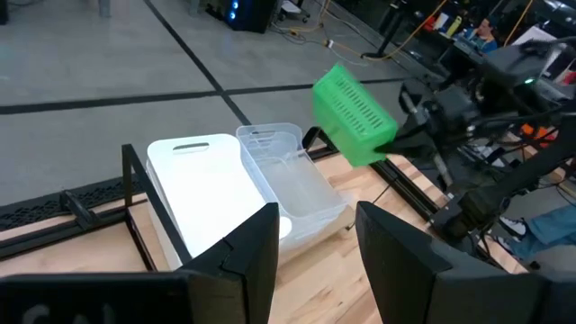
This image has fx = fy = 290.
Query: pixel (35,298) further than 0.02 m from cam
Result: Yep.
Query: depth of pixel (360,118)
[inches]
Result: Approximately 18.1 in.
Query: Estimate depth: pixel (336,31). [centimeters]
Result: Approximately 500.6 cm.
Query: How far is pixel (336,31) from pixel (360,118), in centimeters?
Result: Approximately 510.4 cm.
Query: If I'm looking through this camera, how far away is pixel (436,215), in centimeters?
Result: Approximately 80.5 cm.
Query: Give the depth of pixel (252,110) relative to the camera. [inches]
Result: Approximately 95.8 in.
